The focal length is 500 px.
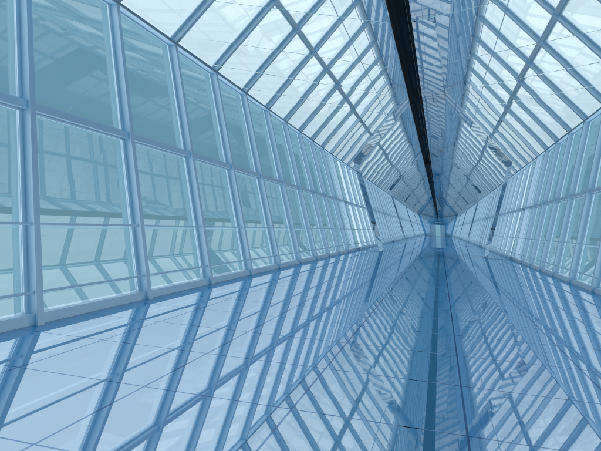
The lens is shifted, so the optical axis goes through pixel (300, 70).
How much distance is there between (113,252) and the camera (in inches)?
1506

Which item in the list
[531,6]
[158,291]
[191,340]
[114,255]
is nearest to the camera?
[191,340]

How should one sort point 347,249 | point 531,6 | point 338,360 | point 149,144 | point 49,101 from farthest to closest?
point 49,101
point 347,249
point 149,144
point 531,6
point 338,360

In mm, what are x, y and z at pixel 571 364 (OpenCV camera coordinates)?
(2391, 2592, 4377)

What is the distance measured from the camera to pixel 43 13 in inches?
2017

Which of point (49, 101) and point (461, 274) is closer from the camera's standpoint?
point (461, 274)

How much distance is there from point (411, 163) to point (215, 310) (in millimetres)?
15568

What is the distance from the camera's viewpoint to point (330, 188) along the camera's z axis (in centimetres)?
2229

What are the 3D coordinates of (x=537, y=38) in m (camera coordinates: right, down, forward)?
(3.57, -0.48, 7.48)

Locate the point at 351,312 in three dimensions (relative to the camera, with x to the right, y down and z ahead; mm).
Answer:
(663, 3155, 6494)

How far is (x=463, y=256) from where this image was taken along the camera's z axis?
73.4 feet

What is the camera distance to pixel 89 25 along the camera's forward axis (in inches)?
1951

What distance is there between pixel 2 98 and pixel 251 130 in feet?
27.8

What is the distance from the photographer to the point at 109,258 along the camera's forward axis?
38381 millimetres

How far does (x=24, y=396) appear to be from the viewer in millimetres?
2980

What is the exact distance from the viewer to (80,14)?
165 feet

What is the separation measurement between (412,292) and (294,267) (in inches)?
177

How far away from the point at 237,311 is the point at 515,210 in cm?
1970

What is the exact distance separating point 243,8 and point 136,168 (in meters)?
2.85

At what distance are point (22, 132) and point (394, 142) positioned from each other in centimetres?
1240

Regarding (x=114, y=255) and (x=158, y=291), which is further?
(x=114, y=255)

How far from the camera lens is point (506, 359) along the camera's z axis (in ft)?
14.6

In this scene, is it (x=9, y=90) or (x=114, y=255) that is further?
(x=9, y=90)
